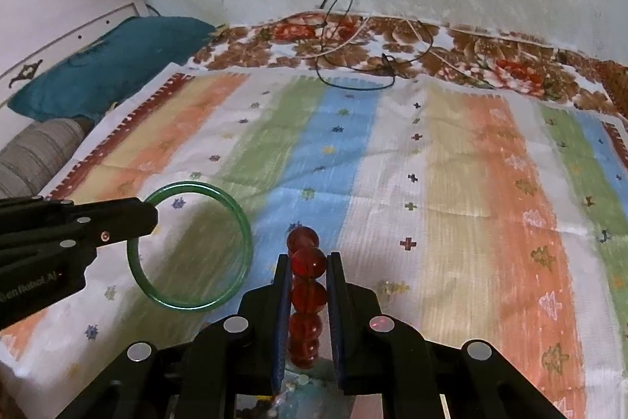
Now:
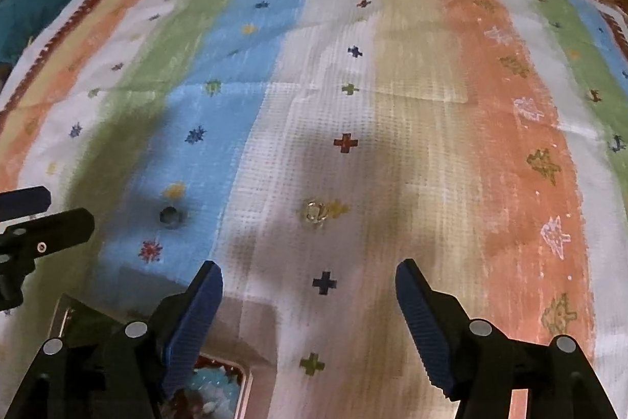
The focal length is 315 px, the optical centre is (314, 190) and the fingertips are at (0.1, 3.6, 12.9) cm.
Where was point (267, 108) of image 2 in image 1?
[351, 216]
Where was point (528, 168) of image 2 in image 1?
[531, 261]
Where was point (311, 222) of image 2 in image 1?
[386, 295]
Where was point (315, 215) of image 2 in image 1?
[388, 291]
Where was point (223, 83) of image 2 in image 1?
[316, 192]
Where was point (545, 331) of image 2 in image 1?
[545, 368]
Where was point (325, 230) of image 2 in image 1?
[395, 301]
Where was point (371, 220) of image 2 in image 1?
[425, 296]
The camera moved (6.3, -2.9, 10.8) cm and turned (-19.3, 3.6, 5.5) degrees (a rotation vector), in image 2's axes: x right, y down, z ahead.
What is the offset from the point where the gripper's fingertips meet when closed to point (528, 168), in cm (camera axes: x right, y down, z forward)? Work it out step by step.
Match in image 1: (531, 261)
Lens distortion: too large to triangulate
Estimated depth ~ 23.4 cm
Right of the camera ~ 19.1 cm
Down from the camera ~ -1.9 cm
From the fingertips = (right, down, depth) - fingertips = (19.1, -1.9, 23.4) - (0.1, 3.6, 12.9) = (19.0, -5.5, 10.5) cm
Would closing now pinch that exact spot? no
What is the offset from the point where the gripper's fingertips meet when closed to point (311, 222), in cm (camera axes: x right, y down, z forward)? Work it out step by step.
Match in image 1: (386, 295)
Lens distortion: too large to triangulate
Estimated depth ~ 22.9 cm
Right of the camera = (x - centre x) * depth / focal length = (311 - 314) * 22.9 / 315 = -0.2 cm
Down from the camera = (y - centre y) * depth / focal length = (222 - 190) * 22.9 / 315 = 2.3 cm
From the fingertips = (right, down, depth) - fingertips = (-0.2, 2.3, 22.9) - (0.1, 3.6, 12.9) = (-0.3, -1.3, 10.0) cm
Would closing now pinch that exact spot? no
